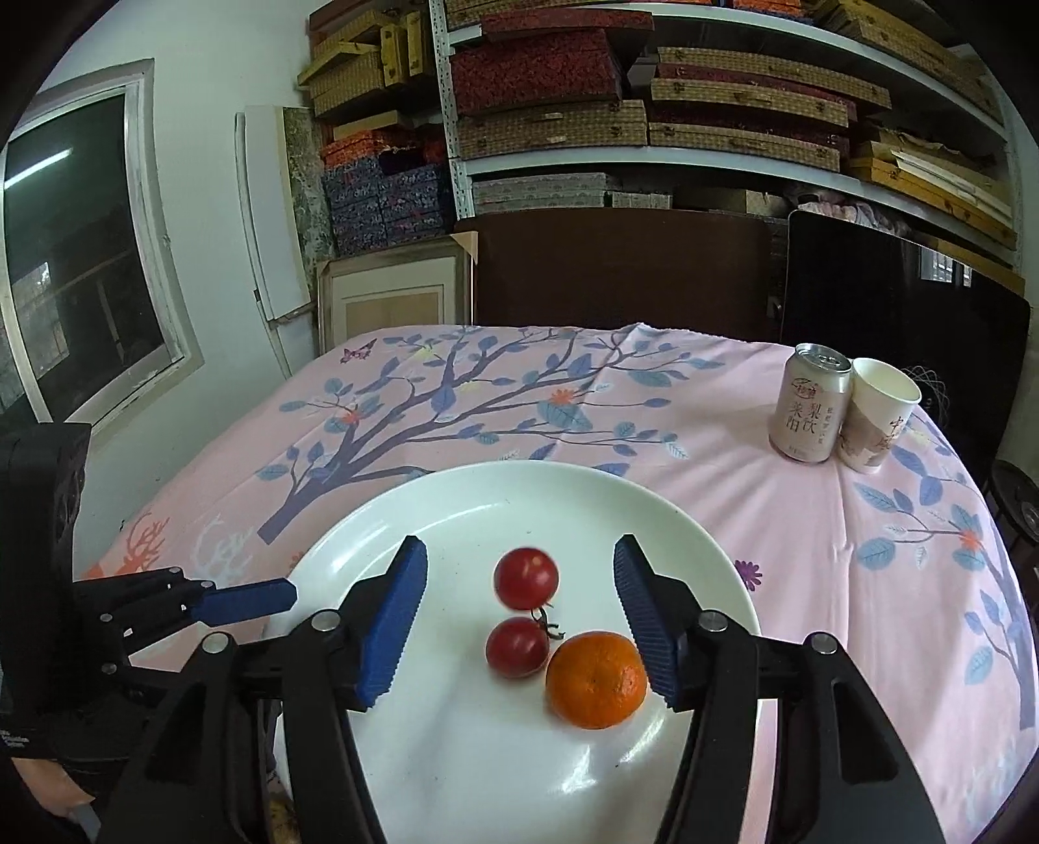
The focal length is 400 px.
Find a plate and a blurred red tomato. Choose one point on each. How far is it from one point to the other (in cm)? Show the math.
Plate: at (454, 747), depth ≈ 14.8 cm
Blurred red tomato: at (525, 578), depth ≈ 16.6 cm
Offset in the image plane ≈ 9.3 cm
Depth offset = 16.6 - 14.8 = 1.8 cm
Straight-line distance = √(offset in the image plane² + depth offset²) = √(9.3² + 1.8²) = 9.5 cm
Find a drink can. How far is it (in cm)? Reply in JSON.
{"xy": [810, 411], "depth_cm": 26.0}
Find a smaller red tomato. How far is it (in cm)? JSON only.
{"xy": [517, 648], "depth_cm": 16.8}
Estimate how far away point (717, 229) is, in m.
0.83
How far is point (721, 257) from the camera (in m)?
0.86
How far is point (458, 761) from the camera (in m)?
0.14
